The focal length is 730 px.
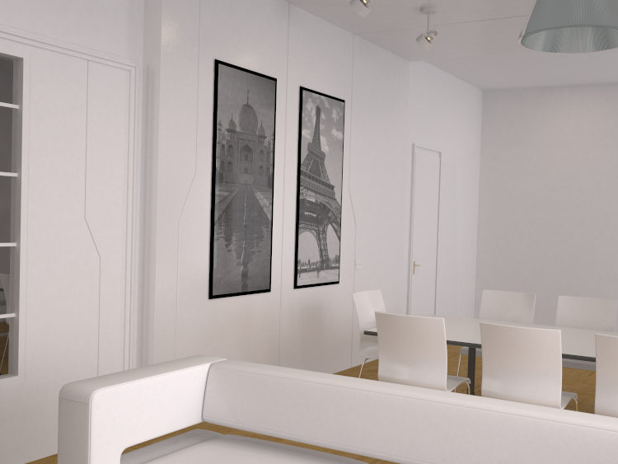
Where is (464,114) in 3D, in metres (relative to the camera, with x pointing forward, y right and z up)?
(10.27, 2.20, 1.67)

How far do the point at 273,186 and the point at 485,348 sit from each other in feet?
8.26

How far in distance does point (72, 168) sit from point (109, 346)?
1.20 m

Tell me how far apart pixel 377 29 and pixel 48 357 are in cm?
427

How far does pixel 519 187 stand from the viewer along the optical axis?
416 inches

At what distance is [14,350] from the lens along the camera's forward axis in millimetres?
4368

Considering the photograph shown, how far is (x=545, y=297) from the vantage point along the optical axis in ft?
34.0

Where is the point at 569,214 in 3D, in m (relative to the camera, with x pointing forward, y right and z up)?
(10.17, 3.70, 0.25)

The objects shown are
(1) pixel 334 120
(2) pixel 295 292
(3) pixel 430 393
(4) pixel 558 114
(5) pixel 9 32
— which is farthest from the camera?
(4) pixel 558 114

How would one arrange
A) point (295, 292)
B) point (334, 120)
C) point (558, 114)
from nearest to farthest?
point (295, 292)
point (334, 120)
point (558, 114)

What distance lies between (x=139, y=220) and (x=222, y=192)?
716 millimetres

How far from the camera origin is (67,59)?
15.0ft

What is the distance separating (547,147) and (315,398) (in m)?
8.38

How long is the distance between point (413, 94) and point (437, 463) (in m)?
6.72

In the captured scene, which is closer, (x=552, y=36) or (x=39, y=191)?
(x=552, y=36)

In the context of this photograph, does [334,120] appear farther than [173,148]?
Yes

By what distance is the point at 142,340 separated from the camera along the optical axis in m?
5.10

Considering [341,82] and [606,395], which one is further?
[341,82]

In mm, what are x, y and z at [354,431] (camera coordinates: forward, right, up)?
(2812, 177, -773)

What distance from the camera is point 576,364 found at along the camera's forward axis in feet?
17.8

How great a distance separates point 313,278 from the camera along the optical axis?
6697 mm

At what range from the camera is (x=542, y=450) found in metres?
2.43

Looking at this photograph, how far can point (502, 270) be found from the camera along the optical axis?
10.7 metres
